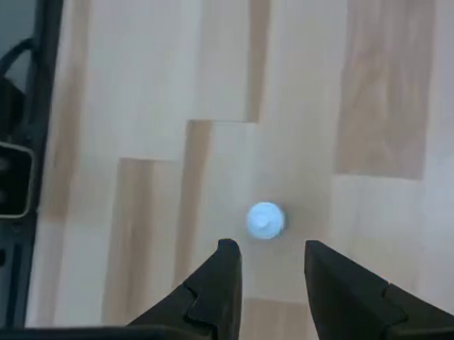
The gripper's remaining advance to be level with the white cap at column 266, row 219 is 4.4 cm.
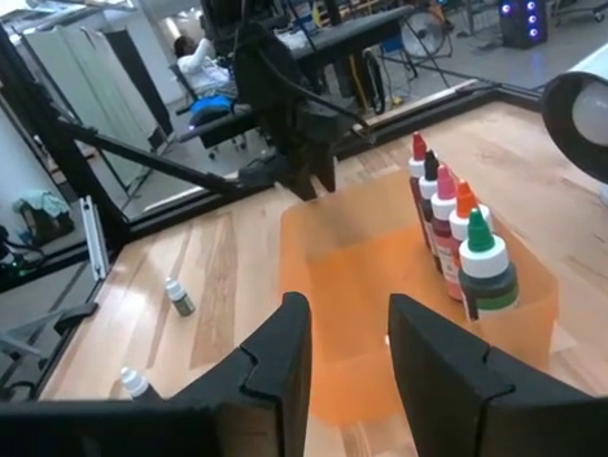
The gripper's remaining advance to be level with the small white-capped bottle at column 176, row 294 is 32.9 cm.
